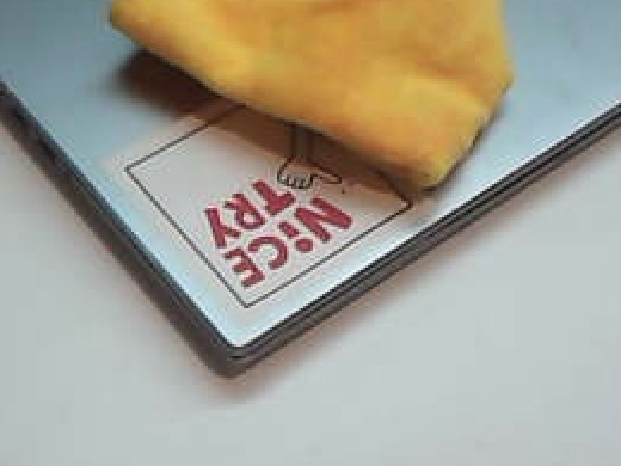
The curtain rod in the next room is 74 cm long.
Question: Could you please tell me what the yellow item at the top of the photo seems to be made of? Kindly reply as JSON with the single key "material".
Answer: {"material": "fabric"}

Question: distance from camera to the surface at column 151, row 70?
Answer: Roughly 429 mm.

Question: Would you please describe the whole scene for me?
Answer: A flat, silvery object that looks like a closed laptop lies on a pale surface, with one corner pointing towards the bottom of the photo. A sticker reading "NICE TRY" with a drawing of a hand is near that corner. A folded yellow cloth rests on top and covers part of the sticker.

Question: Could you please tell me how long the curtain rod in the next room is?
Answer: The curtain rod is 74 cm long.

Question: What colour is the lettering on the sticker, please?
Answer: The lettering is red.

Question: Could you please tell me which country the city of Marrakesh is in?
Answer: Morocco

